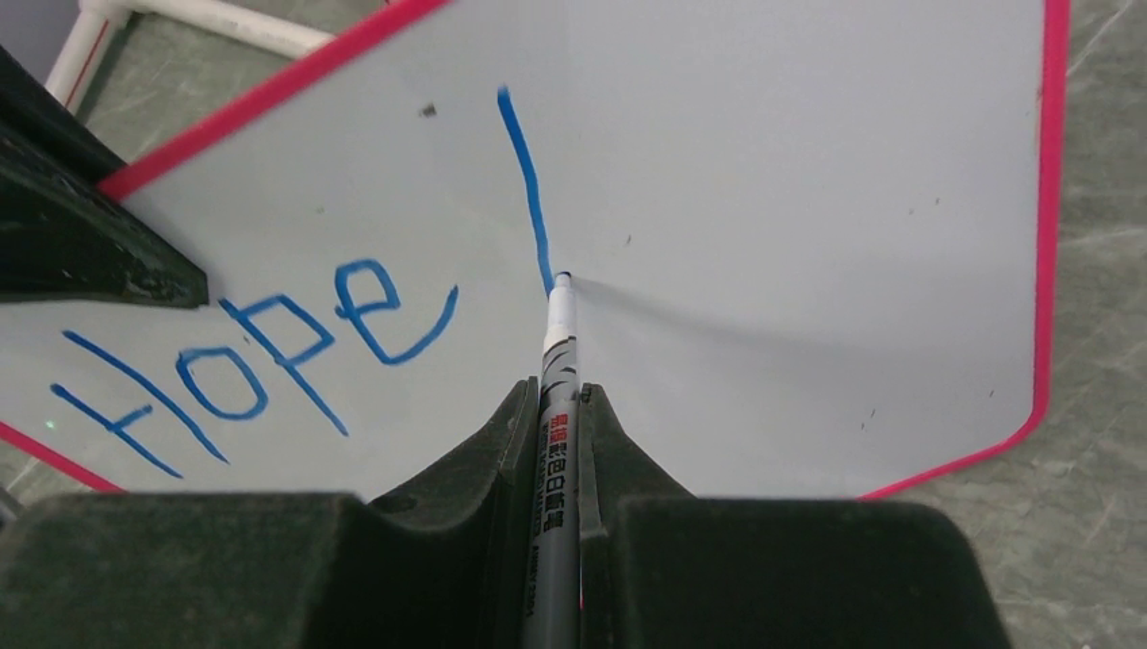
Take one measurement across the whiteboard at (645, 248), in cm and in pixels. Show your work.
Real size ~ 28.8 cm
Endpoints: (179, 248), (1052, 248)
Apparent size = 1052 - 179 = 873 px
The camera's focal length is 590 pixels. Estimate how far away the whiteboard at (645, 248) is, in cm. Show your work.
Depth = focal length * real size / apparent size = 590 * 28.8 / 873 = 19.5 cm
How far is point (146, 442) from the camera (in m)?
0.214
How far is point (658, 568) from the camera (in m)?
0.032
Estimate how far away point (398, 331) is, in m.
0.200
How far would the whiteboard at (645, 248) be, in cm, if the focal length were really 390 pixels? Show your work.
Depth = focal length * real size / apparent size = 390 * 28.8 / 873 = 12.9 cm
